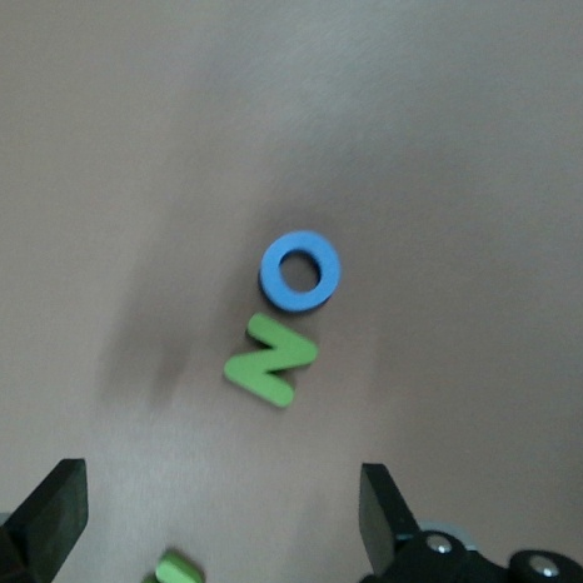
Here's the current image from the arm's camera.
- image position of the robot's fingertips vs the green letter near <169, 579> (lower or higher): Higher
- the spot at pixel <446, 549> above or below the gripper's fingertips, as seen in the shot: Below
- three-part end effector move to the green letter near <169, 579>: Left 2.6 centimeters, down 5.8 centimeters and forward 3.6 centimeters
